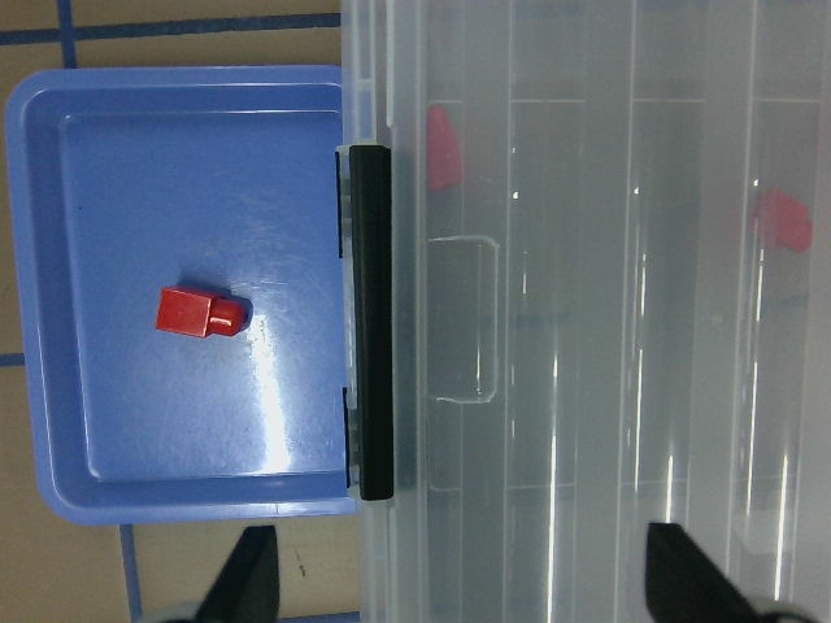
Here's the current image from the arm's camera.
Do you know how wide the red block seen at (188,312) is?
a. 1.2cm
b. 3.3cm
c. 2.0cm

b.

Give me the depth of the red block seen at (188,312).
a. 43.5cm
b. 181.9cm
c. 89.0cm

a.

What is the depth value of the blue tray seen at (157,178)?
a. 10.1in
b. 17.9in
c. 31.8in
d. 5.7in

b.

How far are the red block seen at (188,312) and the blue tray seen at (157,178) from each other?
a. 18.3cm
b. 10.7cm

b.

